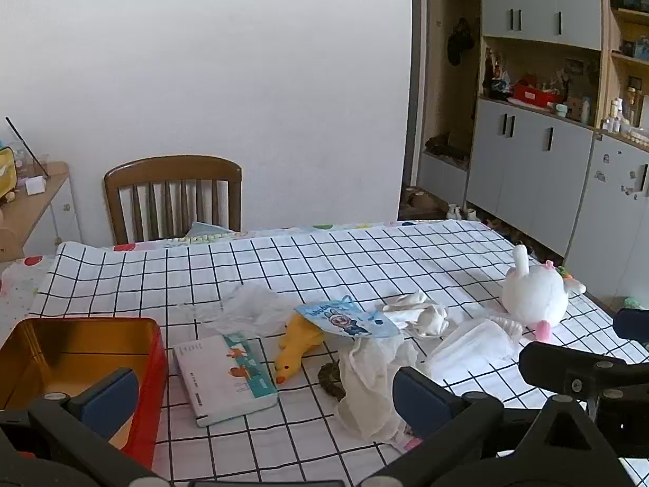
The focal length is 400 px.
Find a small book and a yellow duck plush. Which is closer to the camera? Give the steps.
Small book: pixel (224, 380), depth ~ 39.3 cm
Yellow duck plush: pixel (301, 335), depth ~ 45.0 cm
Depths: 39.3 < 45.0
Closer to the camera: small book
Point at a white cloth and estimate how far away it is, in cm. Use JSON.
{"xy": [371, 363], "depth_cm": 38.0}
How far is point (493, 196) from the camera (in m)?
2.378
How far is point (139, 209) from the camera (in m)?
1.273
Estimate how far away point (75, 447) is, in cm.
6.9
